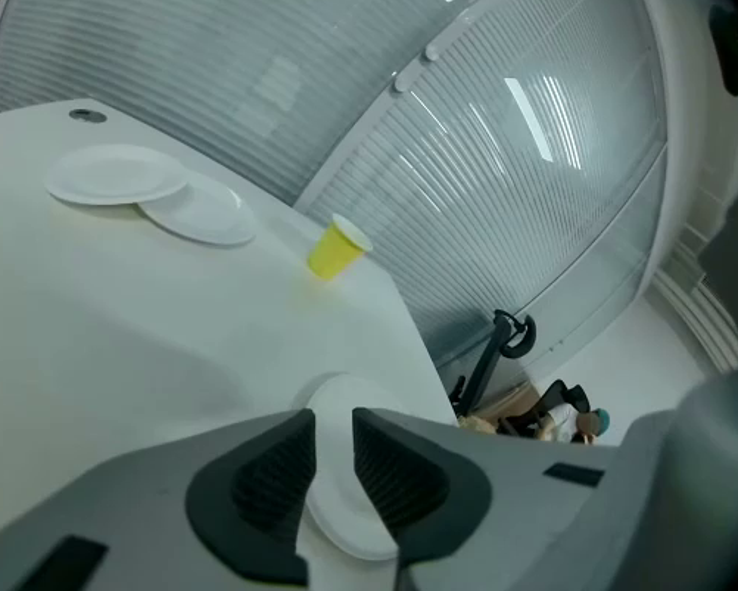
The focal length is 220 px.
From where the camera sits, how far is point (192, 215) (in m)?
0.18

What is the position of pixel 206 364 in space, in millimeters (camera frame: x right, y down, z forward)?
(-100, 45, 113)

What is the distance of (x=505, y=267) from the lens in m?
0.78

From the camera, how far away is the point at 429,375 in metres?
0.35

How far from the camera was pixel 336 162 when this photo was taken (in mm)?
402

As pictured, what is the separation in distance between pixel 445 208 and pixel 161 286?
23.96 inches

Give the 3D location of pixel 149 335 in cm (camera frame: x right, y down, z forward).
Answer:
(-12.9, 2.5, 9.2)

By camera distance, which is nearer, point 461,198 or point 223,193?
point 223,193

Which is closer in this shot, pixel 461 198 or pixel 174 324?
pixel 174 324

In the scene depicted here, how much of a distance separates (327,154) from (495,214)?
0.51 metres

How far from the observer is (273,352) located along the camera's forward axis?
160 millimetres

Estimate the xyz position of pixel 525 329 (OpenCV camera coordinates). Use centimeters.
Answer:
(56.7, 12.0, 73.9)

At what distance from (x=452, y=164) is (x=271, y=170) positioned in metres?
0.41

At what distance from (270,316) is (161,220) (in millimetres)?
133

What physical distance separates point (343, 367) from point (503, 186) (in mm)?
642

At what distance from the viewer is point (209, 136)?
0.985ft

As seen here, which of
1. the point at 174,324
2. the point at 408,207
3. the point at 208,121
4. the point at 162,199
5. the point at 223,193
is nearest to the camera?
the point at 174,324

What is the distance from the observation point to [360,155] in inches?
16.61

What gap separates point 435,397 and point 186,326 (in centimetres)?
32.4

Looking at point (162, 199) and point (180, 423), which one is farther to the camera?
point (162, 199)

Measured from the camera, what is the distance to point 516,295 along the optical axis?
91.7cm

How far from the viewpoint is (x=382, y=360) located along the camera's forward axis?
0.900 feet

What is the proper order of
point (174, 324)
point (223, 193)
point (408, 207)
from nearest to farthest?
point (174, 324) < point (223, 193) < point (408, 207)
